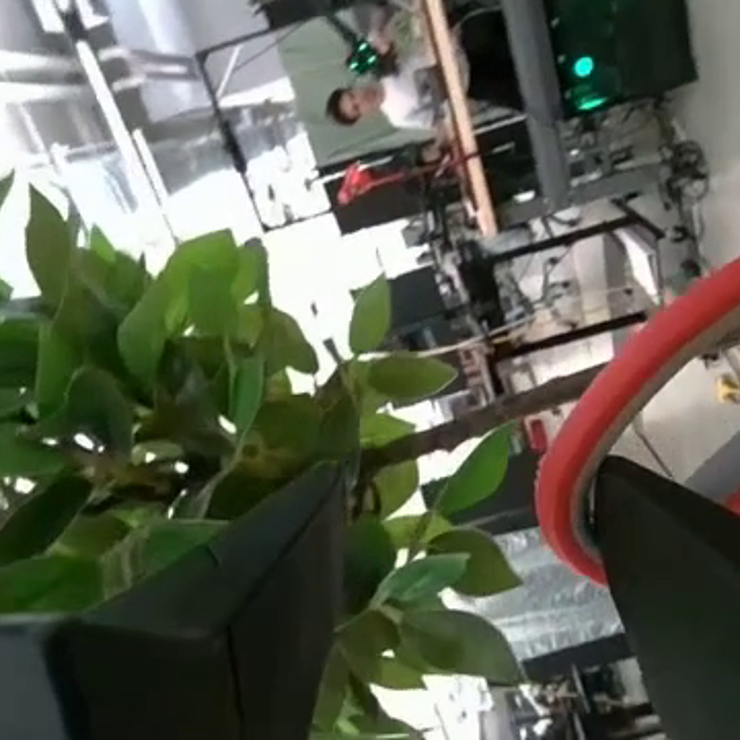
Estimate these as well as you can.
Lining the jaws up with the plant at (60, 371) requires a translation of 4 in left and 0 in up.
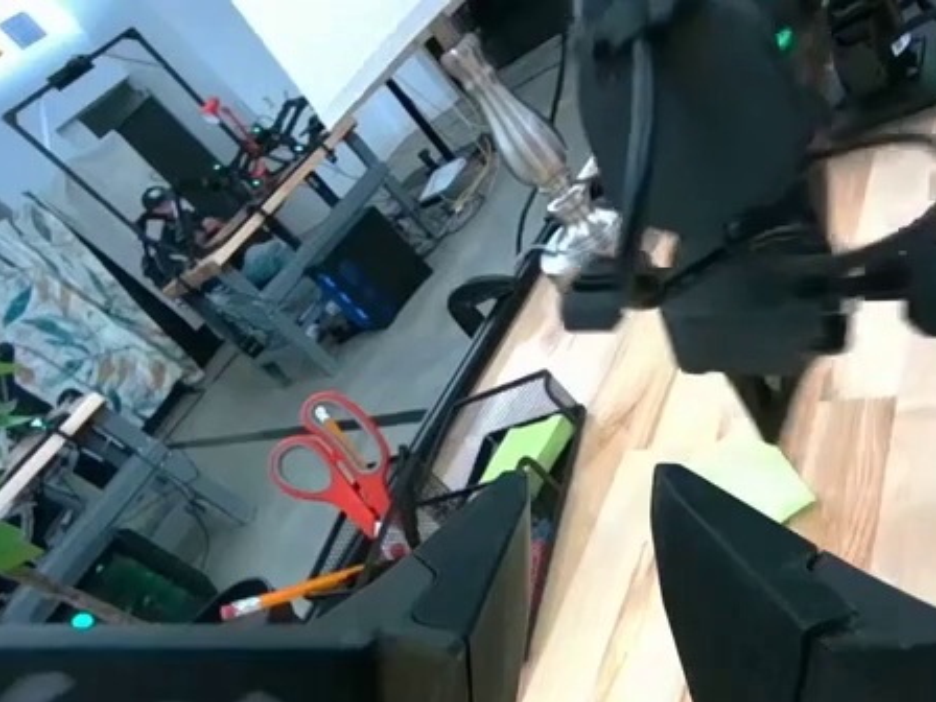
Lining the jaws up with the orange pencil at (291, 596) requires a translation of 6 in left and 8 in down.
